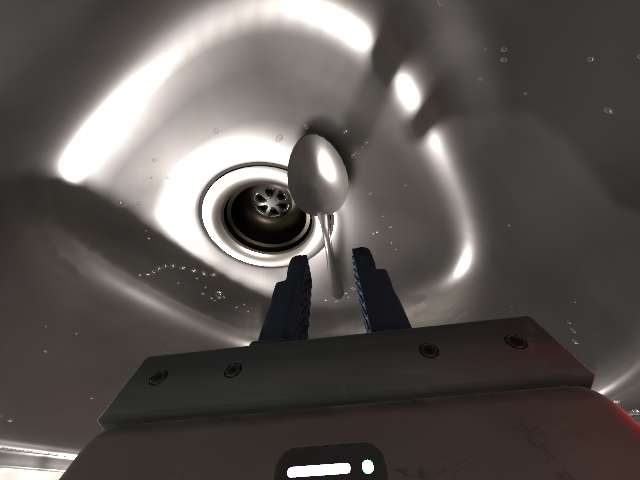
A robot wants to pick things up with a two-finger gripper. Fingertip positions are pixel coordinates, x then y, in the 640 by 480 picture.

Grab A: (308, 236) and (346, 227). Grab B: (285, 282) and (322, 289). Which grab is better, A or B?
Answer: A

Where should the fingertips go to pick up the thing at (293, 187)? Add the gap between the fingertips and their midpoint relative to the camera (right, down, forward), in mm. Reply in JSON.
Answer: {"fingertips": [[310, 240], [345, 235]], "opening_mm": 29, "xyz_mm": [6, -2, 217]}

